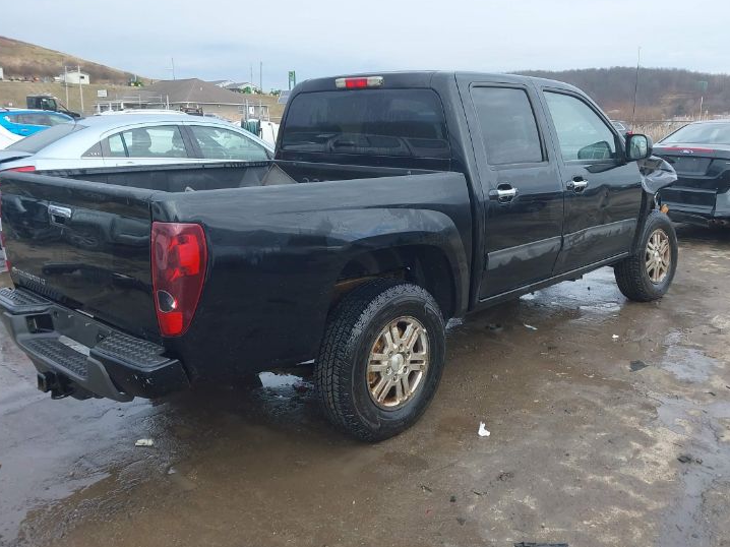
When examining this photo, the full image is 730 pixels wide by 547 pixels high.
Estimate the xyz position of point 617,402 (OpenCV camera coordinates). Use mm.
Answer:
(1564, 795, 3951)

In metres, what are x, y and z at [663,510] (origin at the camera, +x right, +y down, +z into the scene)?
(1.35, 1.07, 2.89)

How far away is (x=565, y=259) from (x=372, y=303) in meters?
1.99

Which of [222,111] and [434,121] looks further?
[222,111]

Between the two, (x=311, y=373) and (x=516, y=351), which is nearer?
(x=311, y=373)

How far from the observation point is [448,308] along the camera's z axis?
3.85 metres

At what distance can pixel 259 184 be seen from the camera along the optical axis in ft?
15.8

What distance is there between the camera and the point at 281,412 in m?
3.88

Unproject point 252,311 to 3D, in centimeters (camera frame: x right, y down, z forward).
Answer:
(-49, 17, 283)

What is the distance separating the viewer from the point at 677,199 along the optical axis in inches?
327

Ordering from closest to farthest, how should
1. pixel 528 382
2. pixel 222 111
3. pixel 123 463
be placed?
pixel 123 463
pixel 528 382
pixel 222 111

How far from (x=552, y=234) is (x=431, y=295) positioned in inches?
45.3

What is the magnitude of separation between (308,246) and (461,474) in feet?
4.48

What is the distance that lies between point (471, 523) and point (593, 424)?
1225 millimetres

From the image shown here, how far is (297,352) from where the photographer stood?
3061 millimetres

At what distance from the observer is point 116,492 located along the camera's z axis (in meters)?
3.10

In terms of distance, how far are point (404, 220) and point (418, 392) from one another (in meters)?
0.99

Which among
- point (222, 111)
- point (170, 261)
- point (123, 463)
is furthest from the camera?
point (222, 111)

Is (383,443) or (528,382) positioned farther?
(528,382)

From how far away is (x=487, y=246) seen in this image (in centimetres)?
390

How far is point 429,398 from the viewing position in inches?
145

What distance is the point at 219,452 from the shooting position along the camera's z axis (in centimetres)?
344

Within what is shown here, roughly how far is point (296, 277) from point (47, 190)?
4.38 feet
